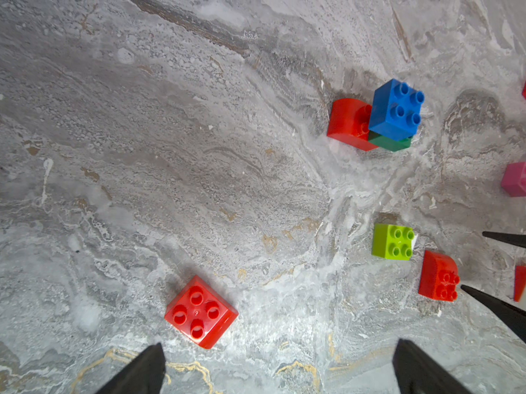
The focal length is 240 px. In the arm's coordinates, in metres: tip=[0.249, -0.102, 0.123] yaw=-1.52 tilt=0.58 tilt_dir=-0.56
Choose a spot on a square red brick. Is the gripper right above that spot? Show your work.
Square red brick: at (201, 311)
Spot straight below the gripper: (233, 281)
Offset right in the image ~ -0.026 m
Offset up in the image ~ -0.013 m
Image right, in the arm's axes = (cos(yaw), sin(yaw)) = (cos(-1.52), sin(-1.52)) = (0.051, -0.999)
Image up, in the arm's axes = (-sin(yaw), cos(yaw)) = (0.999, 0.051)
Move = offset right * image right + offset up * image up = -0.026 * (0.051, -0.999) + (-0.013) * (0.999, 0.051) = (-0.014, 0.025) m
New position = tip + move = (0.249, -0.102) + (-0.014, 0.025) = (0.235, -0.077) m
Distance to move = sqrt((-0.014)**2 + 0.025**2) = 0.029 m
Lined up (within 0.02 m)? 0.029 >= 0.02, so no
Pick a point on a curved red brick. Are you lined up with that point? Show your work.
Curved red brick: at (347, 122)
Spot straight below the gripper: (233, 281)
Offset right in the image ~ 0.096 m
Offset up in the image ~ 0.126 m
Image right, in the arm's axes = (cos(yaw), sin(yaw)) = (cos(-1.52), sin(-1.52)) = (0.051, -0.999)
Image up, in the arm's axes = (-sin(yaw), cos(yaw)) = (0.999, 0.051)
Move = offset right * image right + offset up * image up = 0.096 * (0.051, -0.999) + 0.126 * (0.999, 0.051) = (0.131, -0.089) m
New position = tip + move = (0.249, -0.102) + (0.131, -0.089) = (0.380, -0.191) m
Distance to move = sqrt(0.131**2 + (-0.089)**2) = 0.158 m
Lined up (within 0.02 m)? 0.158 >= 0.02, so no
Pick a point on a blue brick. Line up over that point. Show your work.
Blue brick: at (396, 110)
Spot straight below the gripper: (233, 281)
Offset right in the image ~ 0.106 m
Offset up in the image ~ 0.122 m
Image right, in the arm's axes = (cos(yaw), sin(yaw)) = (cos(-1.52), sin(-1.52)) = (0.051, -0.999)
Image up, in the arm's axes = (-sin(yaw), cos(yaw)) = (0.999, 0.051)
Move = offset right * image right + offset up * image up = 0.106 * (0.051, -0.999) + 0.122 * (0.999, 0.051) = (0.127, -0.100) m
New position = tip + move = (0.249, -0.102) + (0.127, -0.100) = (0.376, -0.202) m
Distance to move = sqrt(0.127**2 + (-0.100)**2) = 0.162 m
Lined up to begin with (within 0.02 m)? 0.162 >= 0.02, so no
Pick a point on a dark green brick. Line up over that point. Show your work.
Dark green brick: at (389, 143)
Spot straight below the gripper: (233, 281)
Offset right in the image ~ 0.131 m
Offset up in the image ~ 0.110 m
Image right, in the arm's axes = (cos(yaw), sin(yaw)) = (cos(-1.52), sin(-1.52)) = (0.051, -0.999)
Image up, in the arm's axes = (-sin(yaw), cos(yaw)) = (0.999, 0.051)
Move = offset right * image right + offset up * image up = 0.131 * (0.051, -0.999) + 0.110 * (0.999, 0.051) = (0.117, -0.125) m
New position = tip + move = (0.249, -0.102) + (0.117, -0.125) = (0.366, -0.227) m
Distance to move = sqrt(0.117**2 + (-0.125)**2) = 0.171 m
Lined up to begin with (within 0.02 m)? 0.171 >= 0.02, so no
